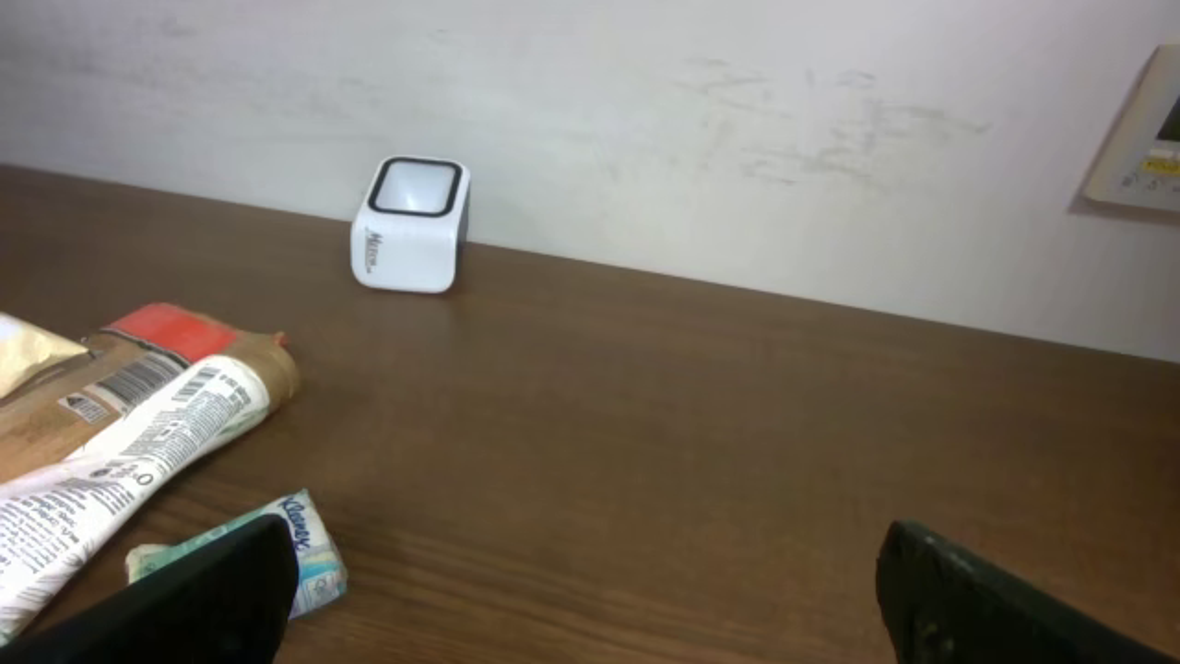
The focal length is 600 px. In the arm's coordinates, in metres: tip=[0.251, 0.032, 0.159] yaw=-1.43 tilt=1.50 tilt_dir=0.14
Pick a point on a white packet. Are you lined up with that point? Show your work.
White packet: at (67, 504)
Where the gripper would land if lowered vertically: below the image
Error right in the image ≈ -0.210 m
Error up in the image ≈ 0.117 m
Image right, in the arm's axes = (cos(yaw), sin(yaw)) = (cos(-1.43), sin(-1.43)) = (0.140, -0.990)
Image up, in the arm's axes = (-sin(yaw), cos(yaw)) = (0.990, 0.140)
Move = error right * image right + error up * image up = -0.210 * (0.140, -0.990) + 0.117 * (0.990, 0.140) = (0.086, 0.224) m
Goal = tip + move = (0.251, 0.032) + (0.086, 0.224) = (0.337, 0.256) m
Distance to move = sqrt(0.086^2 + 0.224^2) = 0.240 m
Lined up (within 0.02 m)? 0.240 >= 0.02, so no
